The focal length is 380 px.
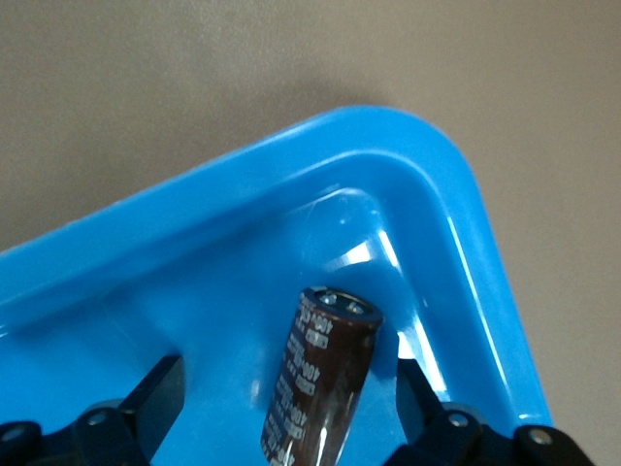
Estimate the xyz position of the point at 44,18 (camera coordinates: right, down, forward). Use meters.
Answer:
(-0.087, -0.070, 0.120)

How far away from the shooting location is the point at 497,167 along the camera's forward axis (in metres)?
0.140

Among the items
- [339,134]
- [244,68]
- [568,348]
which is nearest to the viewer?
[339,134]

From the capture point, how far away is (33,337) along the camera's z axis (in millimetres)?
138

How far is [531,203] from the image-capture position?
0.470 feet

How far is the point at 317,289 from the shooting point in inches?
5.34

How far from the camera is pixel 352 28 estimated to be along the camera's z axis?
12.7 cm

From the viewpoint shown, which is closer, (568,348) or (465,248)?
(465,248)

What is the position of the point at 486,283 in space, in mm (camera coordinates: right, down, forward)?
(53, 14, 115)

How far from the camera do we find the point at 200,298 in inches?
5.50

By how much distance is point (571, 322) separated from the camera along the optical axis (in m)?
0.154

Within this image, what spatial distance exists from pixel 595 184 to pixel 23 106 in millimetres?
208

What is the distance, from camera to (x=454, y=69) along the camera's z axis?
0.132 meters

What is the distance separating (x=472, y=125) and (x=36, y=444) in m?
0.166

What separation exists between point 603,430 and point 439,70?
0.560 ft

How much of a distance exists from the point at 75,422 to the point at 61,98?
0.335 ft

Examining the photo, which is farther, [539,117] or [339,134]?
[539,117]

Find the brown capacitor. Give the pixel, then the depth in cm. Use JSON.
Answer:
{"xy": [323, 379], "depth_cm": 11.9}
